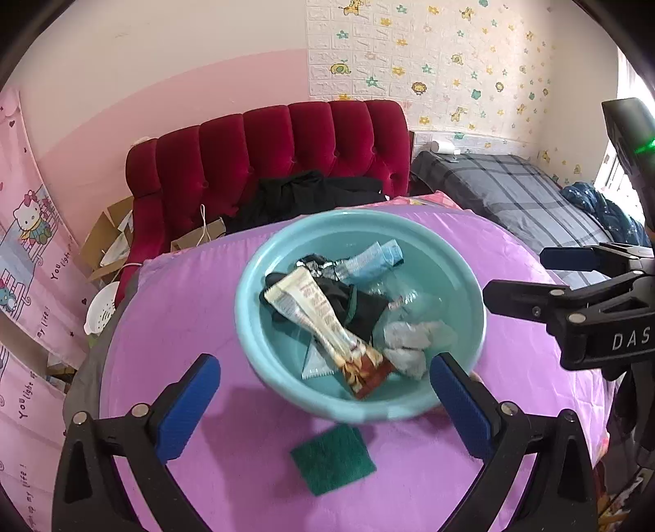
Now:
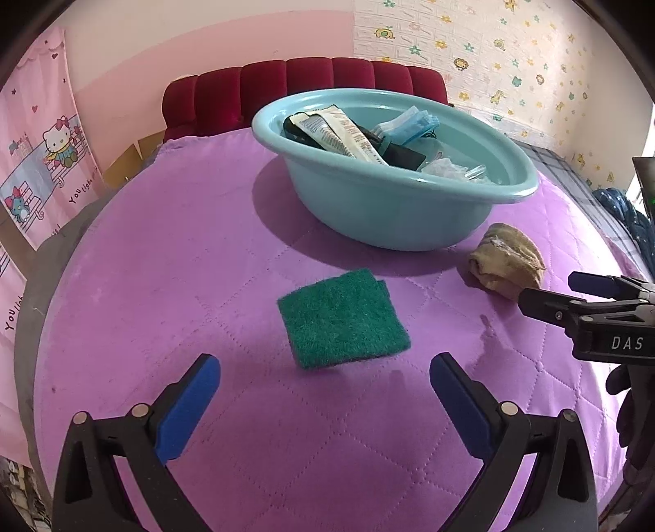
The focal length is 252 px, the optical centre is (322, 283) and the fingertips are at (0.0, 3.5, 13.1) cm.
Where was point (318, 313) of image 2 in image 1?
[317, 461]
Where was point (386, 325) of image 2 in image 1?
[361, 462]
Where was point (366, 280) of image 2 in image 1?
[345, 433]
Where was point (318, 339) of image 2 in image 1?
[321, 479]
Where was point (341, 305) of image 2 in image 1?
[330, 454]
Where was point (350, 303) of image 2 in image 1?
[336, 452]
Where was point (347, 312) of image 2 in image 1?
[335, 458]
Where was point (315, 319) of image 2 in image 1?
[316, 465]
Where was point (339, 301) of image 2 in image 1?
[329, 452]
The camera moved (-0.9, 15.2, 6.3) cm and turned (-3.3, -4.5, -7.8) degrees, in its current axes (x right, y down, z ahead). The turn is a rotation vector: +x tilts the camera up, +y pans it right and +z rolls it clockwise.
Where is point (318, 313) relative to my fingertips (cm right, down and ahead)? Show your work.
Same point in image 1: (317, 461)
Lens distortion: too large to triangulate
Estimated depth ≈ 16.2 cm
Right of the camera = (x − centre x) × depth / focal length = (318 − 322) × 16.2 / 252 = -0.3 cm
Down from the camera = (y − centre y) × depth / focal length = (313 − 283) × 16.2 / 252 = 1.9 cm
From the fingertips = (right, down, depth) − fingertips = (-0.3, 1.9, 16.2) − (0.0, 3.5, 13.1) = (-0.3, -1.6, 3.1) cm
Between the fingers? no
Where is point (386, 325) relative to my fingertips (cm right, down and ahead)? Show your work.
Same point in image 1: (361, 462)
Lens distortion: too large to triangulate
Estimated depth ≈ 15.7 cm
Right of the camera = (x − centre x) × depth / focal length = (386 − 322) × 15.7 / 252 = 4.0 cm
Down from the camera = (y − centre y) × depth / focal length = (325 − 283) × 15.7 / 252 = 2.6 cm
From the fingertips = (right, down, depth) − fingertips = (4.0, 2.6, 15.7) − (0.0, 3.5, 13.1) = (4.0, -0.9, 2.6) cm
Between the fingers? no
